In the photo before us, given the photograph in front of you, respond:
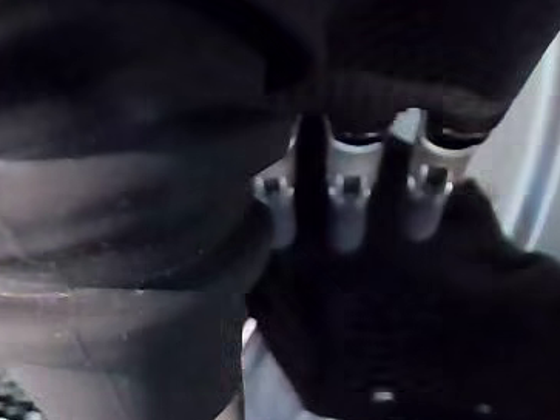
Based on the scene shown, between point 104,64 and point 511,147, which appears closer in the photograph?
point 104,64

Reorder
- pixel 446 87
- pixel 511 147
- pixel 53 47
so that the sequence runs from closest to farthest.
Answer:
pixel 53 47
pixel 446 87
pixel 511 147

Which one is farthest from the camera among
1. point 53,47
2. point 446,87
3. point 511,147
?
point 511,147

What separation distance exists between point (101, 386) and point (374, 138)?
0.089 m

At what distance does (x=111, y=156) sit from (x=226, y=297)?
1.18 inches

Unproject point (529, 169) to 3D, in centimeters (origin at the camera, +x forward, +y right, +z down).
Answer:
(22.4, 12.3, -2.0)

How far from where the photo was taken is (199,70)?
0.175 feet

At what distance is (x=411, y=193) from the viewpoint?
149mm

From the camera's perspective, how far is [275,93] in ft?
0.213

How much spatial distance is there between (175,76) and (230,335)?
1.86 inches

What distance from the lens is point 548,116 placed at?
0.711 feet

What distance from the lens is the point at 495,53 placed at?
0.083m

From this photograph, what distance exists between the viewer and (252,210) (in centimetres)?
7.5

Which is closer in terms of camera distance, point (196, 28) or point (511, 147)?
point (196, 28)

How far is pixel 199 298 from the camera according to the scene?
7.0 centimetres

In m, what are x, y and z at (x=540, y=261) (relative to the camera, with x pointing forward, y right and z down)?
(0.215, 0.128, 0.025)

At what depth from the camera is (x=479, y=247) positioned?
19.4cm

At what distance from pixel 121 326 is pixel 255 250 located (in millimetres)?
23

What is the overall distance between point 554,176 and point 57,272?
0.244 metres

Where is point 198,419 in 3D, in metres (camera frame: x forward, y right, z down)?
(0.091, -0.017, 0.043)

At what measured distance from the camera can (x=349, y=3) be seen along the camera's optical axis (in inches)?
2.74

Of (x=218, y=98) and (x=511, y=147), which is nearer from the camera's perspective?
(x=218, y=98)
